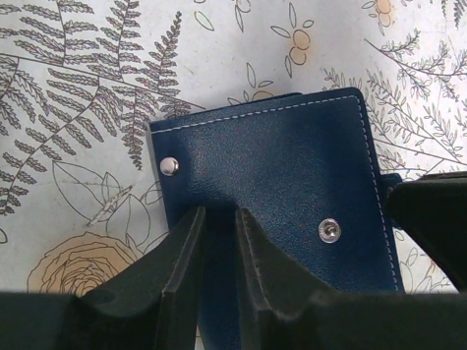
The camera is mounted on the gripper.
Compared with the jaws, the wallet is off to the right.
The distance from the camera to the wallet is 6.1 inches.
